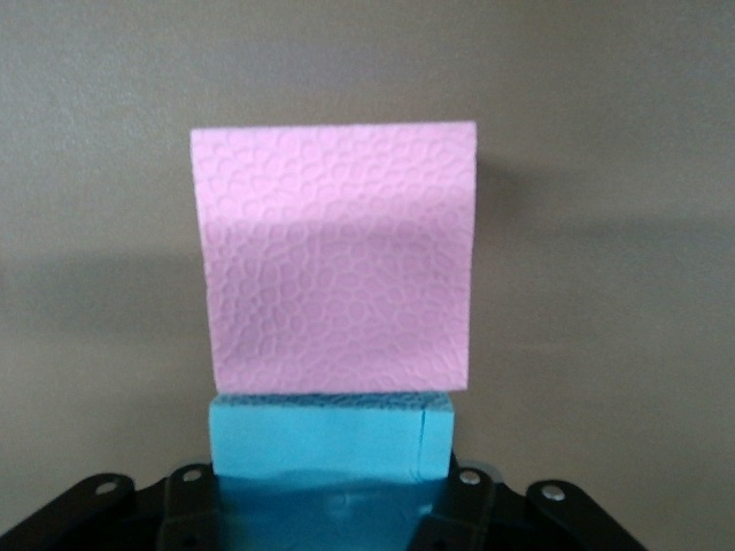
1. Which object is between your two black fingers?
The blue block
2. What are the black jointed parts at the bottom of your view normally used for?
Gripping objects
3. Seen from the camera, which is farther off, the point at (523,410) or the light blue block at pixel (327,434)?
the point at (523,410)
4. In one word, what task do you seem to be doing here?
Stacking
